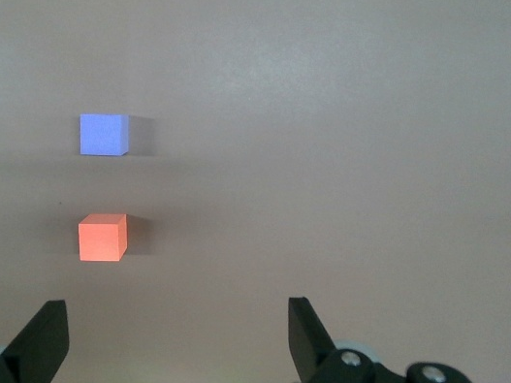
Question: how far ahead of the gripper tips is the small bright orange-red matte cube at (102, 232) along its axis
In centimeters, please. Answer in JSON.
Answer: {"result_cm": 41.2}

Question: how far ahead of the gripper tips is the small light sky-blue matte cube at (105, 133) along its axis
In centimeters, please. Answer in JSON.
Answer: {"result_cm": 40.2}

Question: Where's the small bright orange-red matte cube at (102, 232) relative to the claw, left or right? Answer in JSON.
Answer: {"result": "left"}

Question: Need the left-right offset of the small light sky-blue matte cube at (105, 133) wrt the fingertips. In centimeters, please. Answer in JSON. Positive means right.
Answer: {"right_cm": -13.0}

